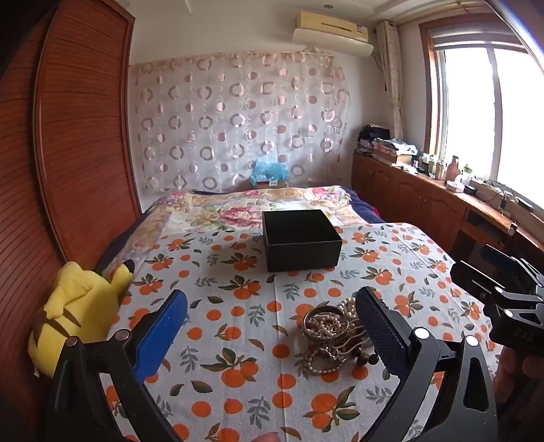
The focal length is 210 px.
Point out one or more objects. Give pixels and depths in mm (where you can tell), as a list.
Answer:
- yellow plush toy (75,313)
- wooden wardrobe (68,153)
- floral quilt (258,204): 1363 mm
- cluttered wooden counter (442,184): 1165 mm
- open black box (299,240)

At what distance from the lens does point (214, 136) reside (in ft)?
6.175

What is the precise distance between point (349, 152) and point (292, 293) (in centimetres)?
225.8

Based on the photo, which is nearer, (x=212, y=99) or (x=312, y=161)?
(x=212, y=99)

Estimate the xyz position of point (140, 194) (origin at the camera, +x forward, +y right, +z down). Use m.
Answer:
(2.007, -1.473, -0.411)

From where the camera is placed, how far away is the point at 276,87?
1732 millimetres

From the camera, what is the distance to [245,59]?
1537 mm

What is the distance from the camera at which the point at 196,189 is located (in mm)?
2114

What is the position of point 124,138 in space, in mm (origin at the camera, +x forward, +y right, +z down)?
(934, -878, -558)

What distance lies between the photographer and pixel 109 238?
0.844 meters

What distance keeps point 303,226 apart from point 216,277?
212 millimetres

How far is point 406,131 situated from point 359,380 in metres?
2.341

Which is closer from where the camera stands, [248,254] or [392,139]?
[248,254]

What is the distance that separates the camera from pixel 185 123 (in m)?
1.760

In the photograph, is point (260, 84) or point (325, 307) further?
point (260, 84)

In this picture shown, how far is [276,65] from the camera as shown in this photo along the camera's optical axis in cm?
160.7

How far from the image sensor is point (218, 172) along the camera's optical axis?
2.073 m

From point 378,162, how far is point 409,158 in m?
0.323
